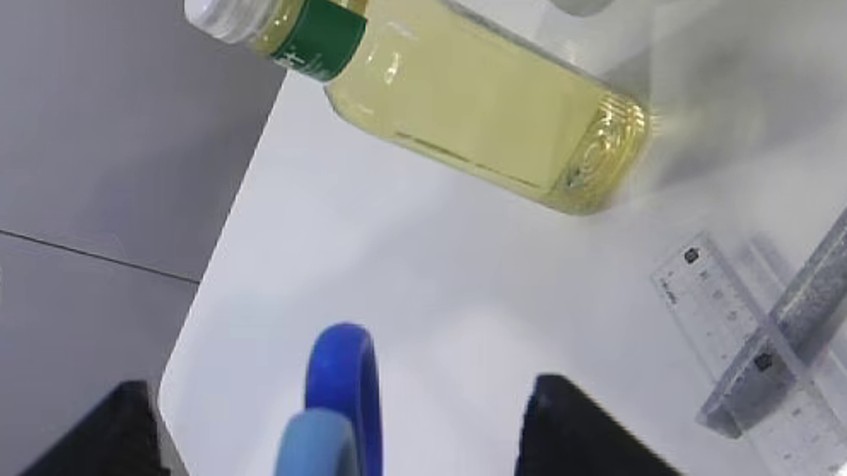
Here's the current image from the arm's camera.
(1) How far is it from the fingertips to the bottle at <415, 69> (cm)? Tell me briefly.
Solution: 23 cm from the fingertips.
